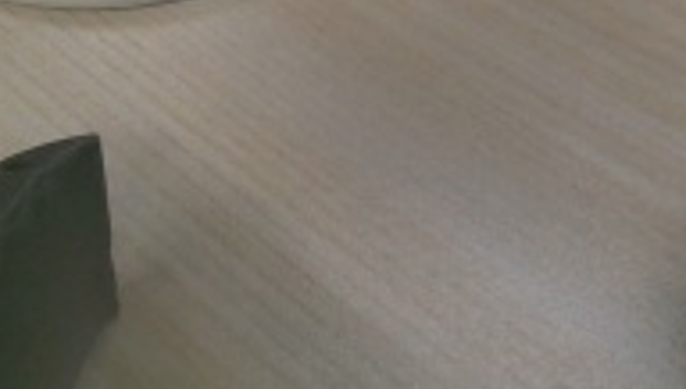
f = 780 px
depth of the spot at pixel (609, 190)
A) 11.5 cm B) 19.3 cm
A) 11.5 cm
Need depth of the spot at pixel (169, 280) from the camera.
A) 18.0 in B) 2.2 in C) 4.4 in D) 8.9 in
C) 4.4 in
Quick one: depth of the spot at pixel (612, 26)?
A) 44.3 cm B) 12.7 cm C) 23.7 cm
B) 12.7 cm
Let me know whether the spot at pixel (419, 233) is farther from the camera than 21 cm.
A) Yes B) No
B) No
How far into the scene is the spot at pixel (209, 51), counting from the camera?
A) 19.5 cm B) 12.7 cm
B) 12.7 cm
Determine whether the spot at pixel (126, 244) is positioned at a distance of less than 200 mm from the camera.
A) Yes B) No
A) Yes
